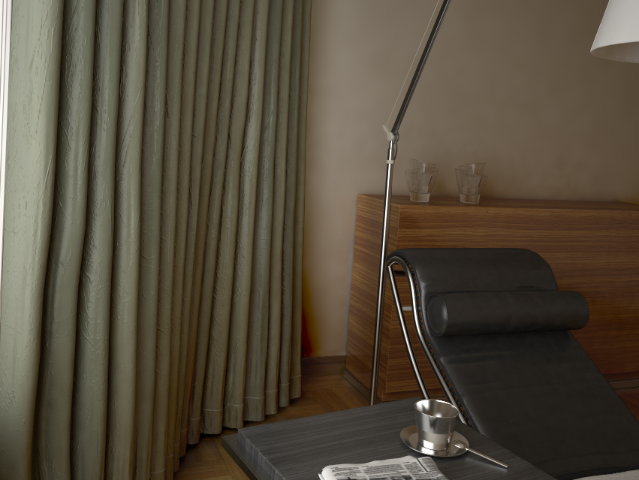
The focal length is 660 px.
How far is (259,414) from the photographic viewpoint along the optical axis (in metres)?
2.72

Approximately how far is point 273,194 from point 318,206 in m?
0.52

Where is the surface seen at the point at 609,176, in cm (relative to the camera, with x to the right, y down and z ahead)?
(164, -36, 378)

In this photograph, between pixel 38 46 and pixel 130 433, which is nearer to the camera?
pixel 38 46

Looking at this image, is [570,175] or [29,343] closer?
[29,343]

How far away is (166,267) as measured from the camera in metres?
2.01

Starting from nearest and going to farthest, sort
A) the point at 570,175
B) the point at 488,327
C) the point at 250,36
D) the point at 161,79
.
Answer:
1. the point at 161,79
2. the point at 488,327
3. the point at 250,36
4. the point at 570,175

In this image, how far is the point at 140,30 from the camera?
171cm

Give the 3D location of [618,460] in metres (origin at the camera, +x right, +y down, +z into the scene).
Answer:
(0.84, 0.61, 1.97)

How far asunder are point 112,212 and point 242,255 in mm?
863

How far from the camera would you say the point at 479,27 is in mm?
3304

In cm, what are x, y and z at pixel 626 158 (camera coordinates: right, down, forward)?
(175, -47, 380)

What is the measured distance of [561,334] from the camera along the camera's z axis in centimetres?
233

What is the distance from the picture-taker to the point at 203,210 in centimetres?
226

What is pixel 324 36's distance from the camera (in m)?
3.01

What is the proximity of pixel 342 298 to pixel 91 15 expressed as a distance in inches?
80.0

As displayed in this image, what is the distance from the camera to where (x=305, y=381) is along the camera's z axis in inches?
127

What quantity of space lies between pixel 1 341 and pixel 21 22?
0.74 meters

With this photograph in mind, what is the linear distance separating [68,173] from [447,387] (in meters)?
1.25

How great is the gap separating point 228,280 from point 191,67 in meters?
0.84

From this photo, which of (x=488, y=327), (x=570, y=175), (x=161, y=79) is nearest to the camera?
(x=161, y=79)

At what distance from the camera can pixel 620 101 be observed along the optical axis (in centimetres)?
372

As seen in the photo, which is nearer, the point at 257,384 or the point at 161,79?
the point at 161,79
